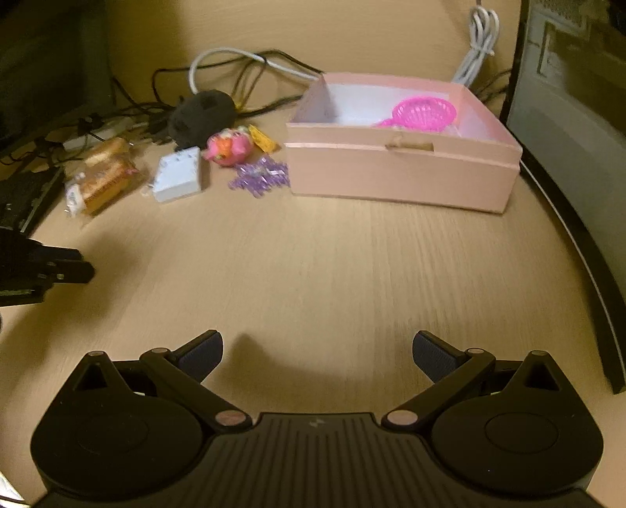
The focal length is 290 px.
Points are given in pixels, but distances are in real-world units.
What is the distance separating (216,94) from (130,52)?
268mm

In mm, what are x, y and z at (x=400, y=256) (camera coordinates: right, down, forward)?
(60, -9, 212)

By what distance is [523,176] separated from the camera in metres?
0.293

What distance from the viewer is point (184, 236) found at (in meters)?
0.233

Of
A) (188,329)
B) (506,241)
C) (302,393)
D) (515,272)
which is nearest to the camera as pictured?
(302,393)

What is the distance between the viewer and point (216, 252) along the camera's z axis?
8.66 inches

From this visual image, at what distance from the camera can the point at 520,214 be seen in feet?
0.804

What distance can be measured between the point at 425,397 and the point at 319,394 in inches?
3.78

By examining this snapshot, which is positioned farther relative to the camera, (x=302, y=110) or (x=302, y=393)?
(x=302, y=110)

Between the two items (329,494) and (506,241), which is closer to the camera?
(329,494)

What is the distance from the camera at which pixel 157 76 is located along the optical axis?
0.375 meters

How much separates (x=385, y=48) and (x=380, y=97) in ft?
0.295

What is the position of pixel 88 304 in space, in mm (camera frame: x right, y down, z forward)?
(-188, 29, 189)

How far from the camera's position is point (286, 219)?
0.241m

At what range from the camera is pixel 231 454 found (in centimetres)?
4.6

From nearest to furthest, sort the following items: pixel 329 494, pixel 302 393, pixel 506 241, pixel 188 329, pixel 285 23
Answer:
pixel 329 494 → pixel 302 393 → pixel 188 329 → pixel 506 241 → pixel 285 23

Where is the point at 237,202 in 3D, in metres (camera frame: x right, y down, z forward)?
(-0.073, -0.060, 0.259)

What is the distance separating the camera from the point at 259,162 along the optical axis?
0.298 metres

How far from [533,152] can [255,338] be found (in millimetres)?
341

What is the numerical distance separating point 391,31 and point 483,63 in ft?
0.468

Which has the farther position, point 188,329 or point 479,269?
point 479,269

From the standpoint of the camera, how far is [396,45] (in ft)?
1.061

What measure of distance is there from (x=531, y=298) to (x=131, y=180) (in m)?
0.432
